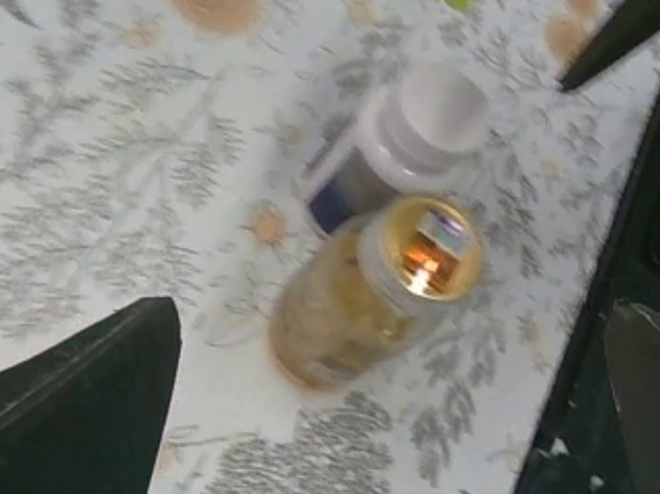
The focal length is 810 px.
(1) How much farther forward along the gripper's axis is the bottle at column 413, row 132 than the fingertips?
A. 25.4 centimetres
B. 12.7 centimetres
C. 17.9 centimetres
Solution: B.
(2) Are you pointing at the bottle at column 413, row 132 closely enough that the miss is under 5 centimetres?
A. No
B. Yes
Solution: A.
